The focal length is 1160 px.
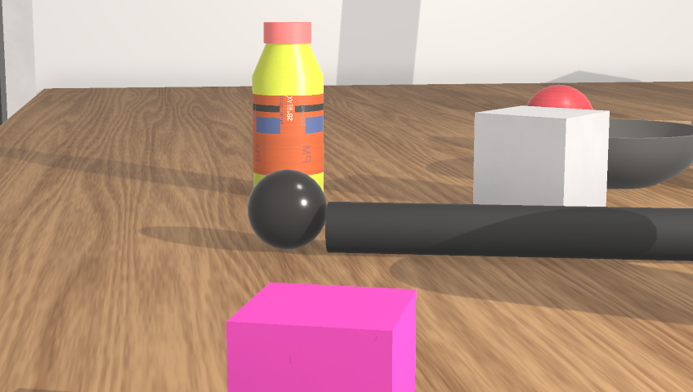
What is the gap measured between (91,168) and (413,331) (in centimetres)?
58.0

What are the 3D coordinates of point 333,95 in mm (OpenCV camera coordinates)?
(-18, -132, 1529)

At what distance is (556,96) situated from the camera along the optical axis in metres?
0.909

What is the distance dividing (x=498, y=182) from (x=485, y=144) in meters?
0.023

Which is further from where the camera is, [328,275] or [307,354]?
[328,275]

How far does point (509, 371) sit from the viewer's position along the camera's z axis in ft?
1.274

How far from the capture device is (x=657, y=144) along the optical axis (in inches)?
28.80

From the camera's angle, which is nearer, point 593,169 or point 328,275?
point 328,275

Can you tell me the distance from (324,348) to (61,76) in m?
1.441

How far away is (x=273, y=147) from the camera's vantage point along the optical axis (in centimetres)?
72.1

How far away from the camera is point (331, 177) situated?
2.684ft

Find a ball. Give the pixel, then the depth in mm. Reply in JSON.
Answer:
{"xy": [287, 209], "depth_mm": 559}

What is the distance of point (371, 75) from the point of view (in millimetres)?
1731

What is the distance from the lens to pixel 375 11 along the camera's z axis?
67.58 inches

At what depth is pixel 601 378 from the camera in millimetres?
382

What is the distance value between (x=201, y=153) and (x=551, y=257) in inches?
17.85

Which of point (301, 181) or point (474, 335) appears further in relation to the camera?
point (301, 181)

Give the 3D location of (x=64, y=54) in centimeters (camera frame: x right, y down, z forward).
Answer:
(-40.0, -20.2, 165.3)
